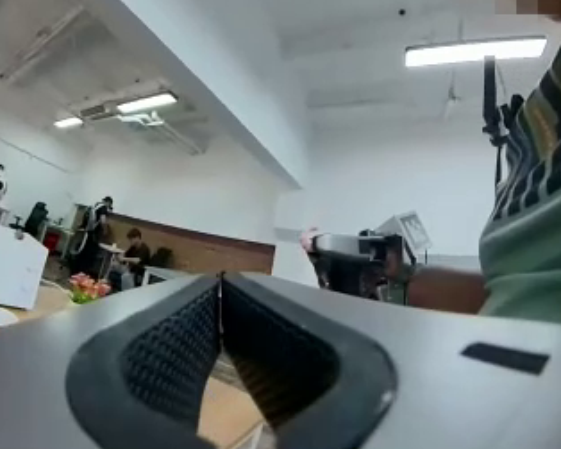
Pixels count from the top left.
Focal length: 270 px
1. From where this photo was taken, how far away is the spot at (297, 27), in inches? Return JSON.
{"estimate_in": 89.8}
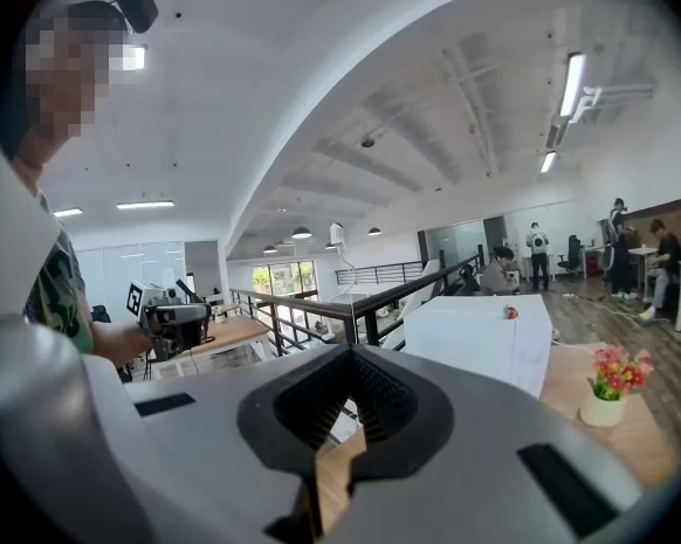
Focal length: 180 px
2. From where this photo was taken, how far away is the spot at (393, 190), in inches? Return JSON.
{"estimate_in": 215.4}
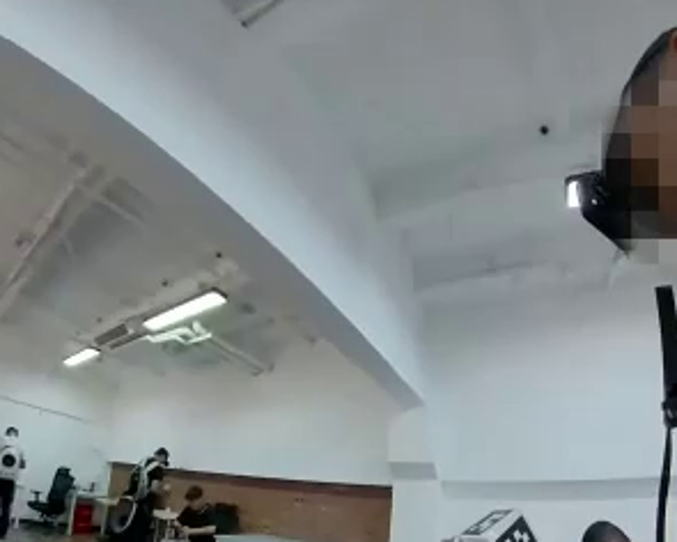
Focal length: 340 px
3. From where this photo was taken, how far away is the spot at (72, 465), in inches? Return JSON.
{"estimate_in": 157.3}
